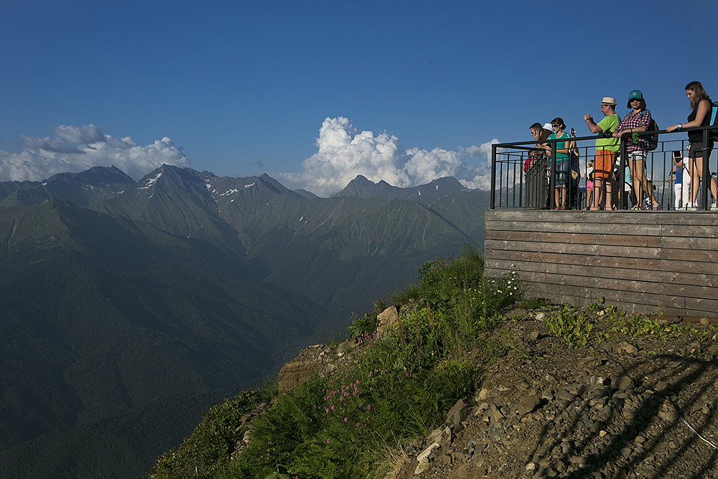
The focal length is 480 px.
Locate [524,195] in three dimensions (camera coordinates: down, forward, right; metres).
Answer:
(-0.92, 10.03, 3.49)

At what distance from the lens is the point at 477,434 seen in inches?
186

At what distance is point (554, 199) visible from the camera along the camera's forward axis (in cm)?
927

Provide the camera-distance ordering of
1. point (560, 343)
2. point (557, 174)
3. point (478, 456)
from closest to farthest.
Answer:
1. point (478, 456)
2. point (560, 343)
3. point (557, 174)

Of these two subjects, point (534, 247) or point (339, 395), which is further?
point (534, 247)

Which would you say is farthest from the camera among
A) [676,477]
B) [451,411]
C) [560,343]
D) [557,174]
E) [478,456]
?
[557,174]

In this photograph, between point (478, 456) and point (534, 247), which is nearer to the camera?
point (478, 456)

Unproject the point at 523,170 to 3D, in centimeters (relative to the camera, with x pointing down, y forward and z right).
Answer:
(-149, 1028, 356)

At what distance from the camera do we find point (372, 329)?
1080 centimetres

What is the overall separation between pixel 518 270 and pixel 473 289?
101cm

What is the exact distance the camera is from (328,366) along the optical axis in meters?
10.4

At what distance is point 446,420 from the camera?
5.23m

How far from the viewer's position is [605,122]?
28.7ft

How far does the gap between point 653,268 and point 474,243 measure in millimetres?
4361

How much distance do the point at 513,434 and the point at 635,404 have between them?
1226 millimetres

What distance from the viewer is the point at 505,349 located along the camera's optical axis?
655 centimetres

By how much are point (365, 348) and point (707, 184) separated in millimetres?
6589

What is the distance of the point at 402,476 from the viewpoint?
468cm

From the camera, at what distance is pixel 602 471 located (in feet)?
12.5

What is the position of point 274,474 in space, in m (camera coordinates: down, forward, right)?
(3.13, 6.34, -1.12)

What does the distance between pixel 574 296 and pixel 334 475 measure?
520 centimetres

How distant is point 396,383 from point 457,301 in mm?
2775

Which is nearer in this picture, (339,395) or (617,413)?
(617,413)
